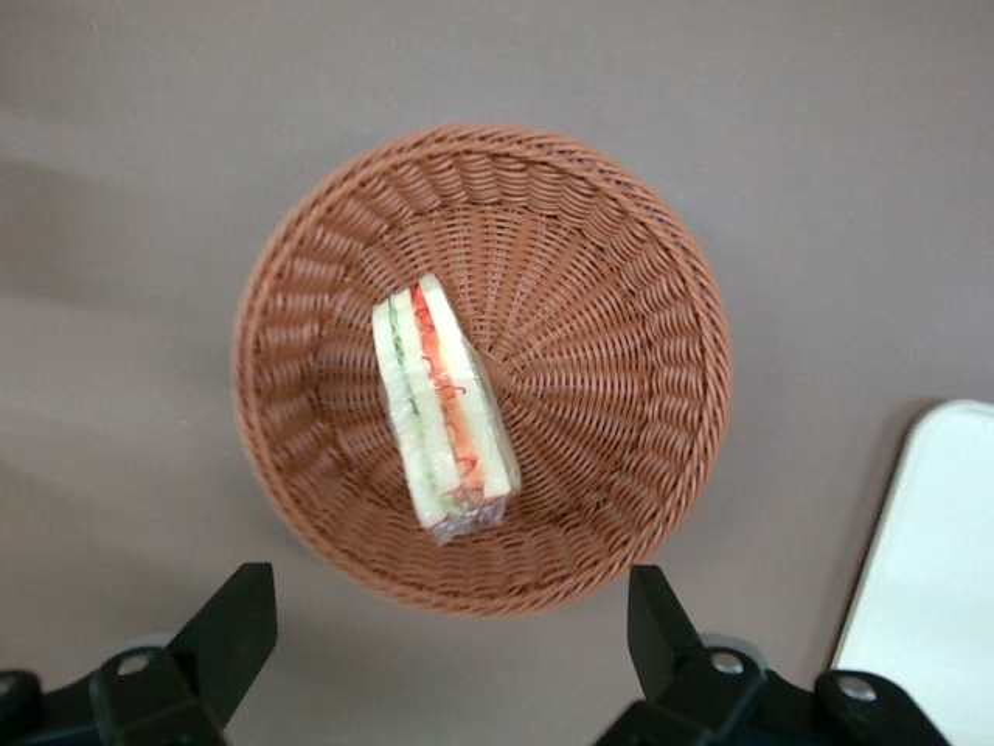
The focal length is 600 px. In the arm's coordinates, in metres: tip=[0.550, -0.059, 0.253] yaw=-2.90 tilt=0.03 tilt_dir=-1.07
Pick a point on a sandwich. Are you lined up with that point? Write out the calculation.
Sandwich: pixel (444, 409)
Where the gripper would land: (477, 450)
Offset right in the picture ~ -0.017 m
Offset up in the picture ~ 0.018 m
Picture right, in the arm's axes = (cos(yaw), sin(yaw)) = (cos(-2.90), sin(-2.90)) = (-0.971, -0.239)
Picture up, in the arm's axes = (-sin(yaw), cos(yaw)) = (0.239, -0.971)
Move = offset right * picture right + offset up * picture up = -0.017 * (-0.971, -0.239) + 0.018 * (0.239, -0.971) = (0.021, -0.013) m
New position = tip + move = (0.550, -0.059) + (0.021, -0.013) = (0.571, -0.072) m
Length of the move = sqrt(0.021**2 + (-0.013)**2) = 0.025 m
Lined up (within 0.02 m)? 0.025 >= 0.02, so no
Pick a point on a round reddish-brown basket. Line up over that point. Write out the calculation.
Round reddish-brown basket: pixel (620, 311)
Where the gripper would land: (477, 450)
Offset right in the picture ~ 0.088 m
Offset up in the picture ~ 0.066 m
Picture right, in the arm's axes = (cos(yaw), sin(yaw)) = (cos(-2.90), sin(-2.90)) = (-0.971, -0.239)
Picture up, in the arm's axes = (-sin(yaw), cos(yaw)) = (0.239, -0.971)
Move = offset right * picture right + offset up * picture up = 0.088 * (-0.971, -0.239) + 0.066 * (0.239, -0.971) = (-0.070, -0.085) m
New position = tip + move = (0.550, -0.059) + (-0.070, -0.085) = (0.480, -0.144) m
Length of the move = sqrt((-0.070)**2 + (-0.085)**2) = 0.110 m
Lined up before the move (within 0.02 m)? 0.110 >= 0.02, so no
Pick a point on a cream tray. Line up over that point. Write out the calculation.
Cream tray: pixel (940, 574)
Where the gripper would land: (477, 450)
Offset right in the picture ~ 0.324 m
Offset up in the picture ~ -0.123 m
Picture right, in the arm's axes = (cos(yaw), sin(yaw)) = (cos(-2.90), sin(-2.90)) = (-0.971, -0.239)
Picture up, in the arm's axes = (-sin(yaw), cos(yaw)) = (0.239, -0.971)
Move = offset right * picture right + offset up * picture up = 0.324 * (-0.971, -0.239) + (-0.123) * (0.239, -0.971) = (-0.344, 0.042) m
New position = tip + move = (0.550, -0.059) + (-0.344, 0.042) = (0.206, -0.017) m
Length of the move = sqrt((-0.344)**2 + 0.042**2) = 0.347 m
Lined up before the move (within 0.02 m)? 0.347 >= 0.02, so no
